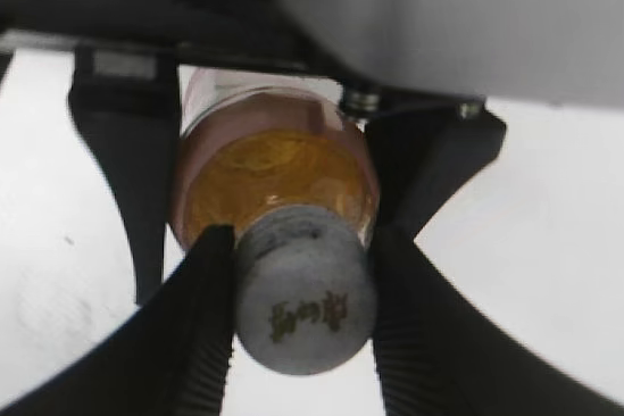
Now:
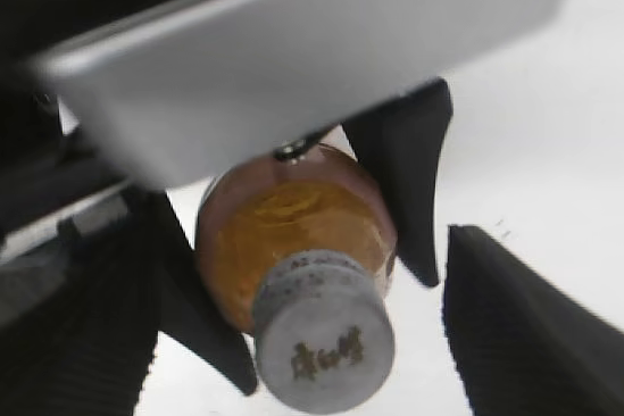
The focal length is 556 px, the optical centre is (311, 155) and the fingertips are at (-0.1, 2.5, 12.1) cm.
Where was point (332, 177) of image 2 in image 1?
[355, 153]
